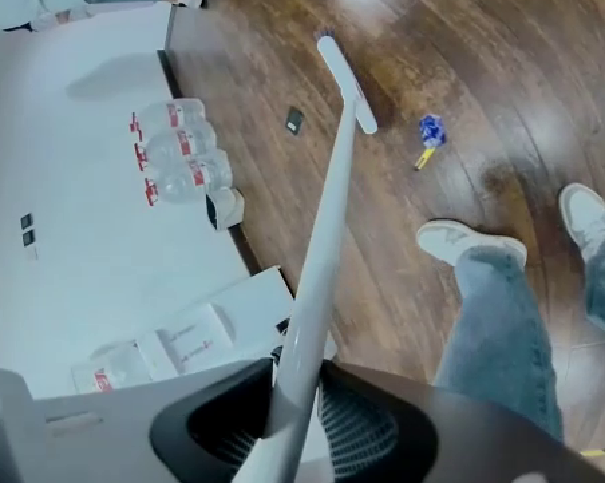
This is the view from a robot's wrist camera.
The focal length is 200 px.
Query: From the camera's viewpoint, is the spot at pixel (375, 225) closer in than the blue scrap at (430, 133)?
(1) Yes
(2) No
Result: 2
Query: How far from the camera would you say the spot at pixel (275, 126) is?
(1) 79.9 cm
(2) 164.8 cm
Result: 1
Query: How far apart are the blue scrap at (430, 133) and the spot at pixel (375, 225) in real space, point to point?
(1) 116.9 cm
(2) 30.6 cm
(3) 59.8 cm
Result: 2
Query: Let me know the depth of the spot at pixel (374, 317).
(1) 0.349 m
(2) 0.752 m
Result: 2
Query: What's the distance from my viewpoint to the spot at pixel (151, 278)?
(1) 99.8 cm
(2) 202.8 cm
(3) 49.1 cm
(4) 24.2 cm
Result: 1
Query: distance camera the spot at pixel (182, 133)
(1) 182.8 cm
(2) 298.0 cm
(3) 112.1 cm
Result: 3
